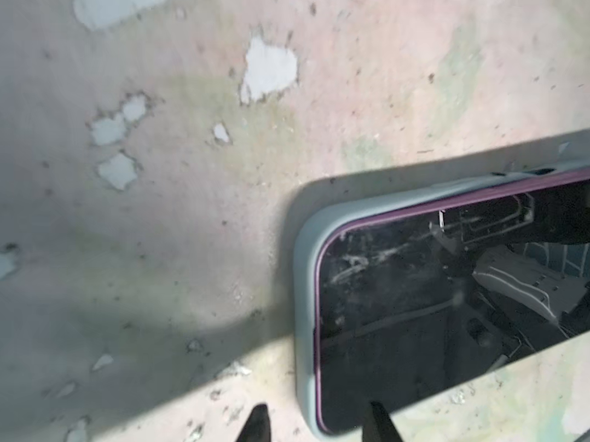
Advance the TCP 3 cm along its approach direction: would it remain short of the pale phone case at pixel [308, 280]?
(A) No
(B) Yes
A
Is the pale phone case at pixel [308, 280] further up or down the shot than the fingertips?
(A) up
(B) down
A
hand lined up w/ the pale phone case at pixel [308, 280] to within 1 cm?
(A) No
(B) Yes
A
